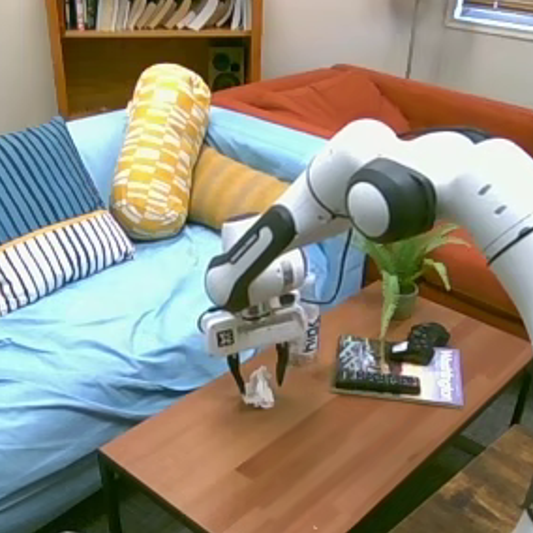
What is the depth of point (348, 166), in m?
0.981
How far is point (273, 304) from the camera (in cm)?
136.5
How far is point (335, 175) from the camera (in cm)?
100.2
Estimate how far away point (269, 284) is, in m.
1.229
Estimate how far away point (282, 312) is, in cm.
139.0
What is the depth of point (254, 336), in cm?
140.2
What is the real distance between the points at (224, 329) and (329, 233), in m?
0.360
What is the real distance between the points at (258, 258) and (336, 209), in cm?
15.4
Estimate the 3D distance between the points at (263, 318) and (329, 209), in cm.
37.4
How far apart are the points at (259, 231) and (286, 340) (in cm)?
36.1
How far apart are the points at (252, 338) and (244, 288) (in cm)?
23.3
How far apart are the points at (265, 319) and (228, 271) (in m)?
0.228
